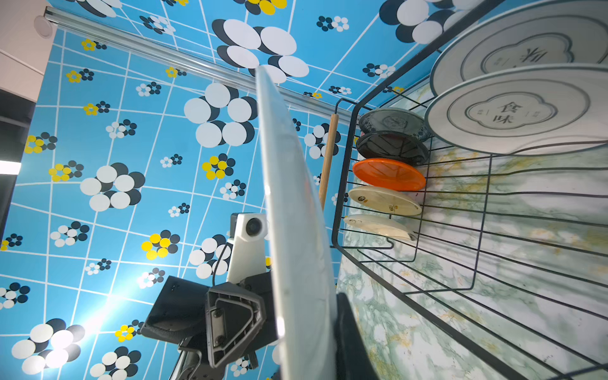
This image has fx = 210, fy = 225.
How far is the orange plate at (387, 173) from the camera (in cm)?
41.1
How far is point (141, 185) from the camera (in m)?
0.644
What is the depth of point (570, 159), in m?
0.249
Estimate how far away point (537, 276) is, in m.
0.259
